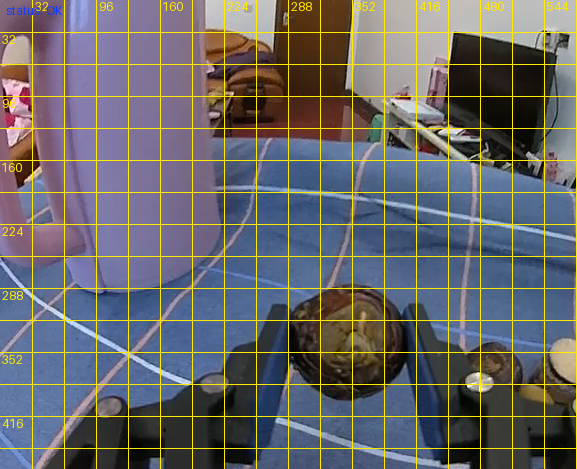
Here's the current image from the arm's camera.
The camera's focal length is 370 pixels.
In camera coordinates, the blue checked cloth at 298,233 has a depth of 28 centimeters.
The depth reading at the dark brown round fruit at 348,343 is 10 centimeters.
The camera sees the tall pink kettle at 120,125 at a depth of 19 centimeters.
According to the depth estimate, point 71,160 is 18 centimeters from the camera.
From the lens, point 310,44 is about 378 centimeters away.
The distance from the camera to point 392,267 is 25 centimeters.
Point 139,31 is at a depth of 16 centimeters.
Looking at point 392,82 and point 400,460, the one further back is point 392,82.
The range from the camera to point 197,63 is 22 centimeters.
